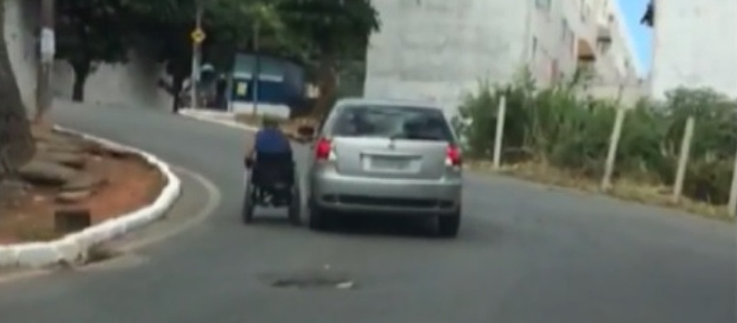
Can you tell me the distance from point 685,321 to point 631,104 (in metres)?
19.9

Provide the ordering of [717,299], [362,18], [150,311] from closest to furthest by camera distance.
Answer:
1. [150,311]
2. [717,299]
3. [362,18]

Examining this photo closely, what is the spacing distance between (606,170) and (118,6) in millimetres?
22872

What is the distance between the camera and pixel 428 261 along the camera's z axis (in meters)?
16.2

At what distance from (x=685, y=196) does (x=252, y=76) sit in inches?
1383

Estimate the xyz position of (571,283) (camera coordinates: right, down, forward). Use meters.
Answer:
(1.69, 1.01, 14.81)

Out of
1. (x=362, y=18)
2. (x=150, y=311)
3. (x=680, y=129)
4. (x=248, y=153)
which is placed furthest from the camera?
(x=362, y=18)

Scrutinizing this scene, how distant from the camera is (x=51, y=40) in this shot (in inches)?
1043

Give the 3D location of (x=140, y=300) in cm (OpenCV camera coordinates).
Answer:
(-162, 99, 1268)

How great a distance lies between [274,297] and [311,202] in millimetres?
5600

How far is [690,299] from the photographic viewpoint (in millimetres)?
14126

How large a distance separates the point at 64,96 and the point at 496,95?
26.7 meters

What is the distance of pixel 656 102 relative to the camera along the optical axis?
33.5 m

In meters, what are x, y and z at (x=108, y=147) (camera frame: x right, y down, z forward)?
(-3.89, -0.22, 26.72)

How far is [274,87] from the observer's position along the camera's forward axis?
63593 mm

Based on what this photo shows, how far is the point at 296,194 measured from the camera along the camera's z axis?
62.7 ft

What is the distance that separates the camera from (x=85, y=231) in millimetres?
15867

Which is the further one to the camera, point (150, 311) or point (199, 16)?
point (199, 16)

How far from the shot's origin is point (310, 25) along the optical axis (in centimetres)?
4541

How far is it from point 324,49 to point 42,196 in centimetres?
2873

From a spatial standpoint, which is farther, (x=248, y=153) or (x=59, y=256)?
(x=248, y=153)

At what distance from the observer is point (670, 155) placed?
29.8 m
